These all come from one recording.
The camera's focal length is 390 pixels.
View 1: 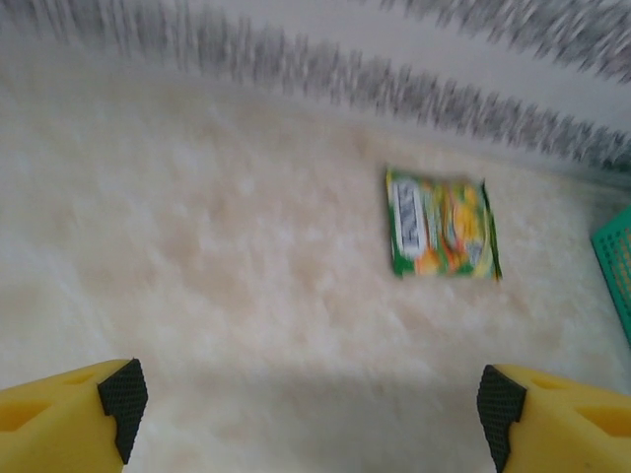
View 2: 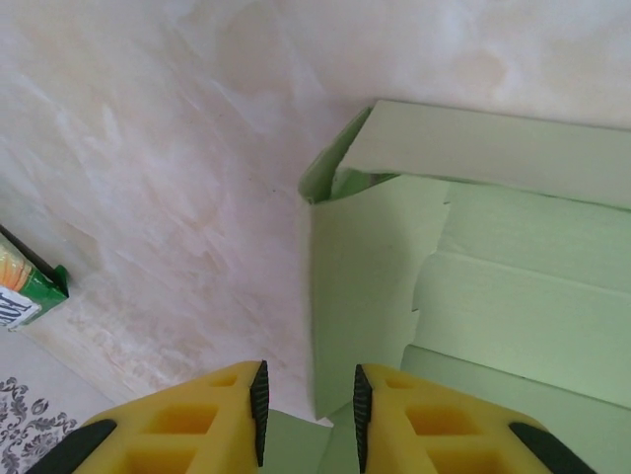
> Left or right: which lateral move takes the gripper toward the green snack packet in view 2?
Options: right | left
left
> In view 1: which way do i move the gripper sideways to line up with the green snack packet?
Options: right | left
right
